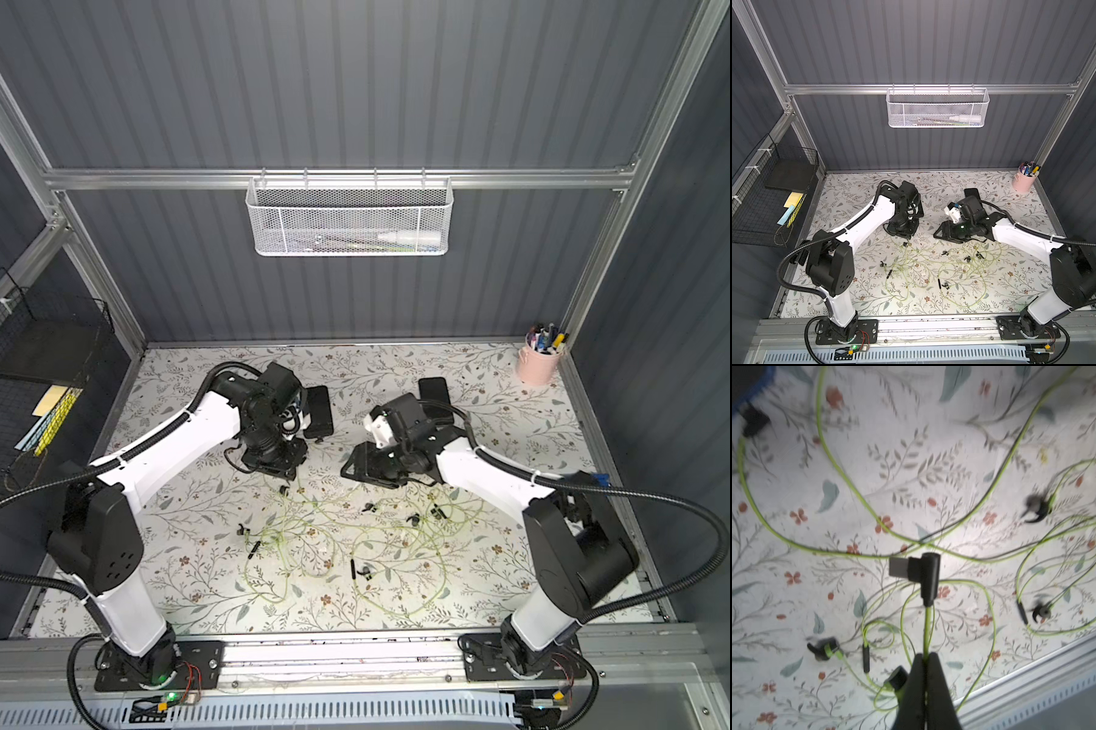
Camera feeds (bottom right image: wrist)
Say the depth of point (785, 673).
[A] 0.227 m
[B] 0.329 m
A
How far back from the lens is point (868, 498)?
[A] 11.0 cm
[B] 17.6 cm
B
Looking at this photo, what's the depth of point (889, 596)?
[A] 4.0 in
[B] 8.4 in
B
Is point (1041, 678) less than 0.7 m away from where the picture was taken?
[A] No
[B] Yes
B
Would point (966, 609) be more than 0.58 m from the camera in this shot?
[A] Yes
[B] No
B
